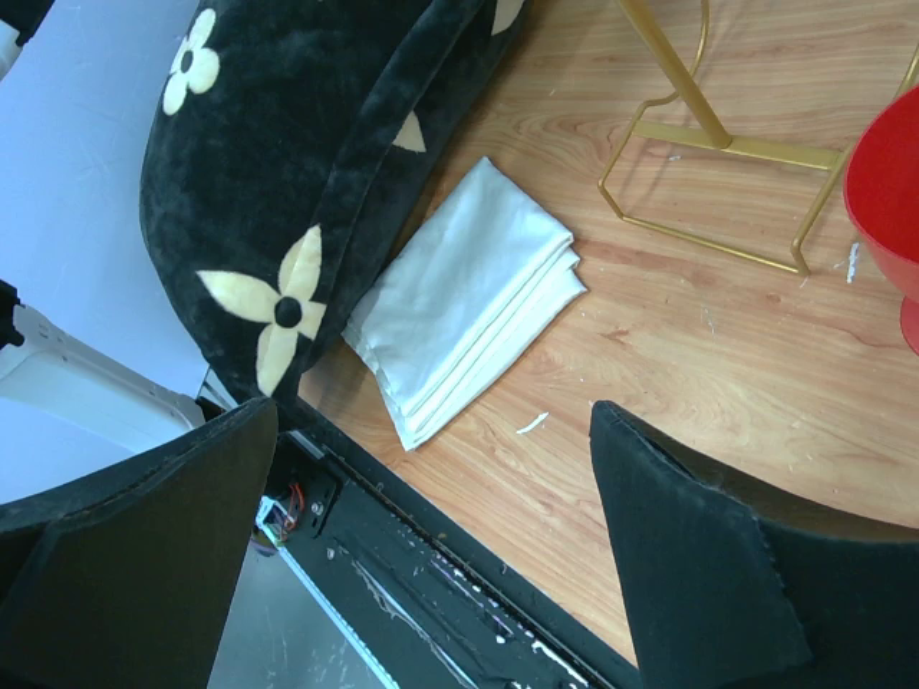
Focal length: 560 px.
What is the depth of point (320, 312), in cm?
52.4
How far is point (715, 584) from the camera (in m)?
0.08
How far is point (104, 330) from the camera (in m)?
0.77
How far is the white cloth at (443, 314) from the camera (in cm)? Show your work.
Actual size ≈ 23.0 cm
Opposite edges: (378, 380), (545, 213)
Size in pixels = √((545 - 378)² + (380 - 213)²) = 236 px
Depth = focal length × actual size / size in pixels = 560 × 23.0 / 236 = 54.6 cm
